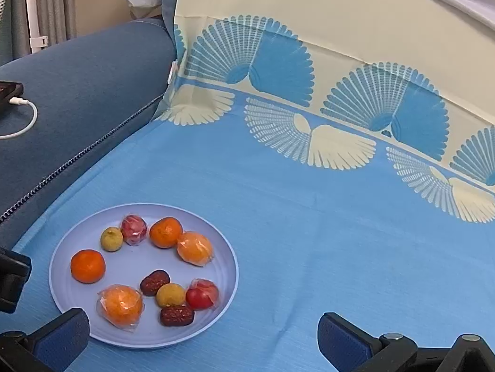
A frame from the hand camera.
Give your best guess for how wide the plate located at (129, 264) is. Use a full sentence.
The plate located at (129, 264) measures 19.6 cm across.
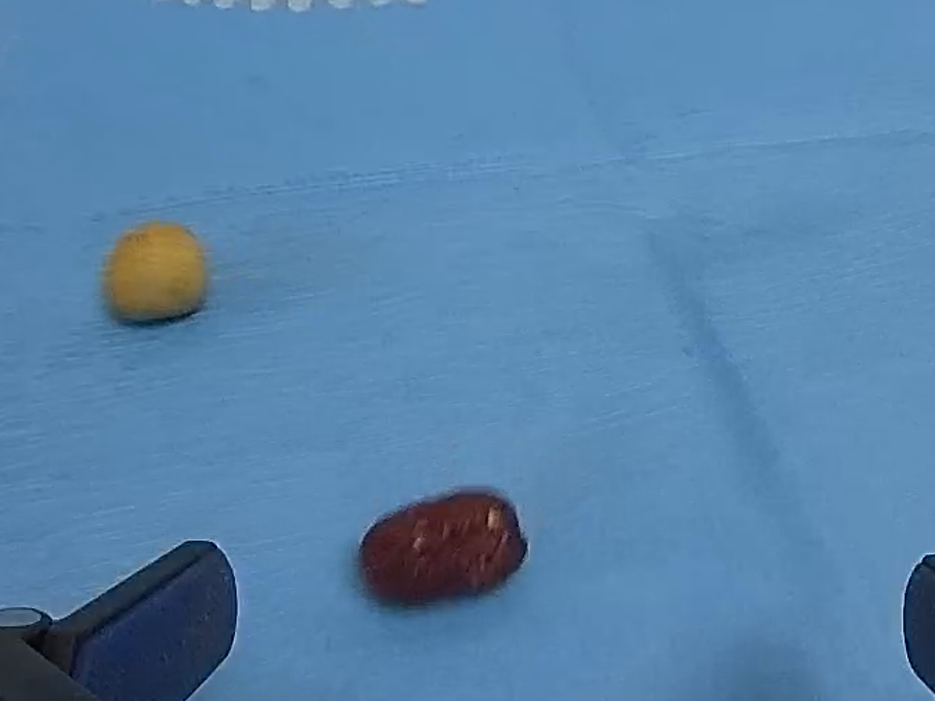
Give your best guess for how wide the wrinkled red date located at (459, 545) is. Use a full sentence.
The wrinkled red date located at (459, 545) measures 1.9 cm across.
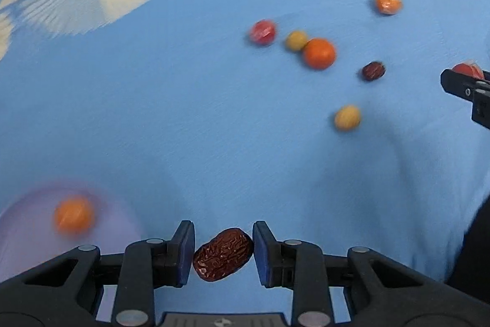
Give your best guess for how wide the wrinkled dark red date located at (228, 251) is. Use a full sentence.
The wrinkled dark red date located at (228, 251) measures 1.9 cm across.
